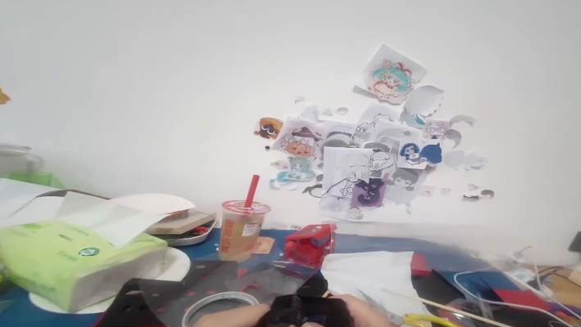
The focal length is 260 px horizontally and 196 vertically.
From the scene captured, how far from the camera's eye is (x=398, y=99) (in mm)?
591

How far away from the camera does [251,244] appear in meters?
0.51

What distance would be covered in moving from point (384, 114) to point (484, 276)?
0.54 metres

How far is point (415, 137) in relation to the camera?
0.60 m

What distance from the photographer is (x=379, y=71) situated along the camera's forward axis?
581 mm

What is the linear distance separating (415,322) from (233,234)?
34.5cm

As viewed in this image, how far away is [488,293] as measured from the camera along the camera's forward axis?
0.41 meters

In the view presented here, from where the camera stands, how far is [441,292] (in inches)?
15.12

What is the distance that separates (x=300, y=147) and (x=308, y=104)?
0.14m

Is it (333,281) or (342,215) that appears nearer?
(333,281)

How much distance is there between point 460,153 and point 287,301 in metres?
0.62

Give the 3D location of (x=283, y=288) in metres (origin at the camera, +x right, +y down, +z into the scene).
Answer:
(-0.008, 0.257, 0.396)

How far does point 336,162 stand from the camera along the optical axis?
2.074 feet

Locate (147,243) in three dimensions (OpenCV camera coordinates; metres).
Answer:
(-0.195, 0.152, 0.408)

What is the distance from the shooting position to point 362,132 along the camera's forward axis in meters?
0.61

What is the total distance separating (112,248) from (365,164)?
0.50 meters

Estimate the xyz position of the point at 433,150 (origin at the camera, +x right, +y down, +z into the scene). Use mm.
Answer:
(358, -45, 596)

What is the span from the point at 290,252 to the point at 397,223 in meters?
0.33

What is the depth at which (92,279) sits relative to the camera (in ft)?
1.16
